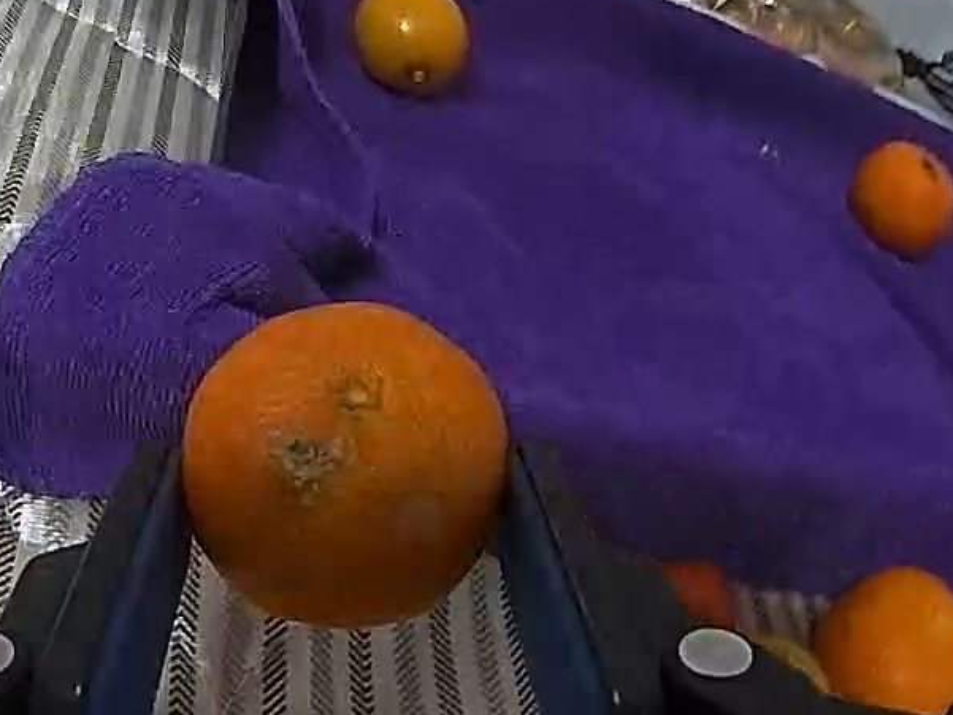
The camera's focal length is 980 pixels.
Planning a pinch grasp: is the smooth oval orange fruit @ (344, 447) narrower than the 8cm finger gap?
yes
